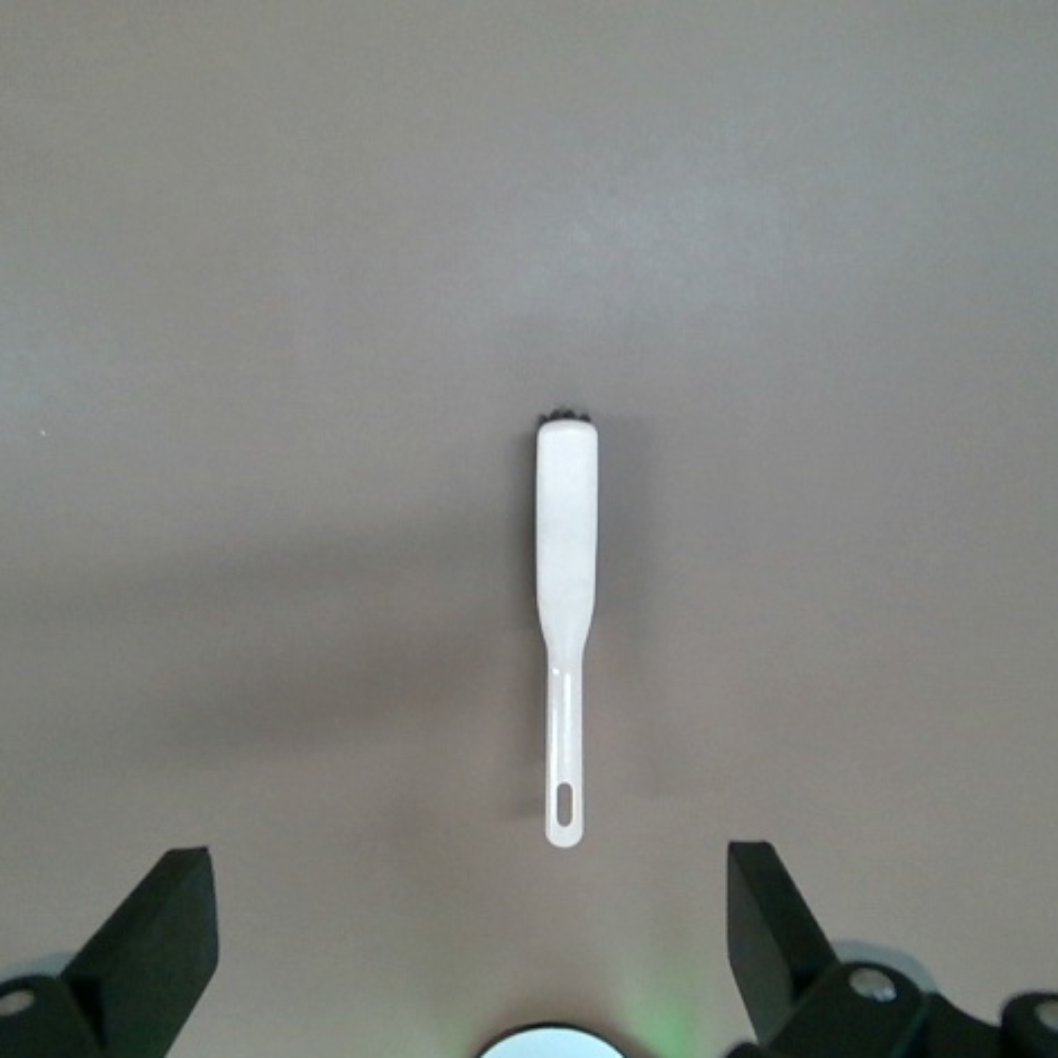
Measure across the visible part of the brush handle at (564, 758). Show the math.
Actual span ≈ 11.8 cm
Opposite edges: (564, 666), (564, 845)
Apparent span = 845 − 666 = 179 px
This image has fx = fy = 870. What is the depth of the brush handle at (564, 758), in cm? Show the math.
Distance from the camera = focal length × actual span / apparent span = 870 × 11.8 / 179 = 57.4 cm
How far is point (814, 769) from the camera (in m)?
0.646
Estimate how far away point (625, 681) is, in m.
0.632
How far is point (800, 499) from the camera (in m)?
0.603
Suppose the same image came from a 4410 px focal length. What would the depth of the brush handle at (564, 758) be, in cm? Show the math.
Distance from the camera = focal length × actual span / apparent span = 4410 × 11.8 / 179 = 290.7 cm
